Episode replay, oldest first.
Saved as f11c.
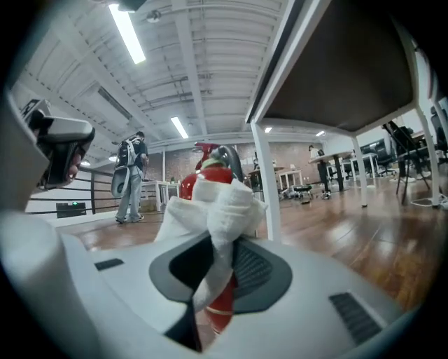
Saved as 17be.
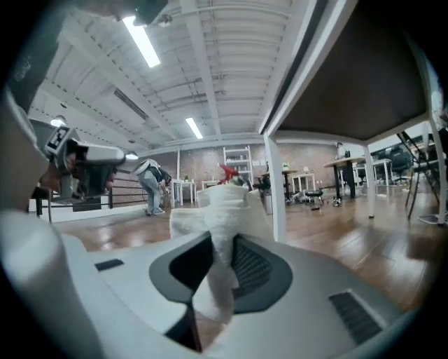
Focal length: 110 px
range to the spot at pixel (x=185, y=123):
3.68 m
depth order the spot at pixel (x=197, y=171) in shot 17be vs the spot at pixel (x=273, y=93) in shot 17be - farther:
The spot at pixel (x=197, y=171) in shot 17be
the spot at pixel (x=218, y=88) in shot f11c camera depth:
2.31 m
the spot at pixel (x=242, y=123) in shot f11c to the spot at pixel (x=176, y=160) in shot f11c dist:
3.22 m
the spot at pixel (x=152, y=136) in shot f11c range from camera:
3.81 m
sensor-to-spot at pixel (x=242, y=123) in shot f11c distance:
3.93 m
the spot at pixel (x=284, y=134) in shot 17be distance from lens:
0.55 m
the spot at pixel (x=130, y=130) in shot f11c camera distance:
3.08 m
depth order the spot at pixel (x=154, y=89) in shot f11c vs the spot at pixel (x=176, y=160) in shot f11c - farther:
The spot at pixel (x=176, y=160) in shot f11c
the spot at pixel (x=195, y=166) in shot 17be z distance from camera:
4.60 m
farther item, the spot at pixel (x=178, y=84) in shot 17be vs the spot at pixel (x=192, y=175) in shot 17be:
The spot at pixel (x=192, y=175) in shot 17be
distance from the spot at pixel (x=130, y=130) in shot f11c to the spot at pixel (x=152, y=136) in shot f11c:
0.93 m
